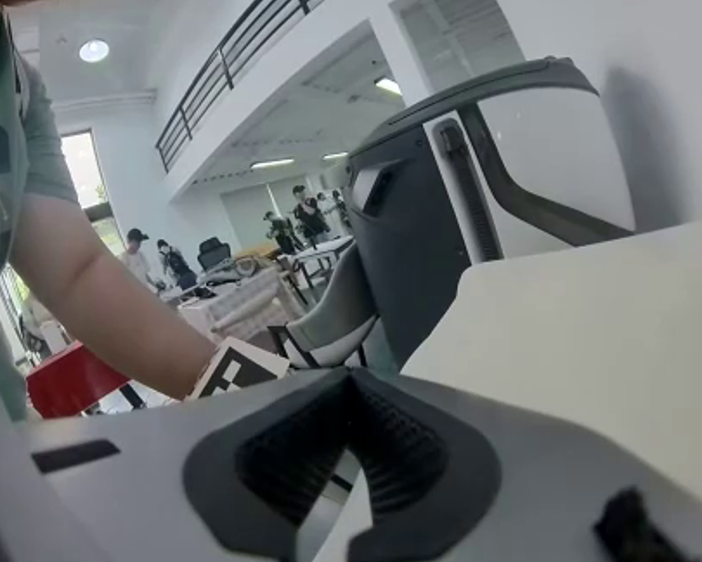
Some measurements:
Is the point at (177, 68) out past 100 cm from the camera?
Yes.

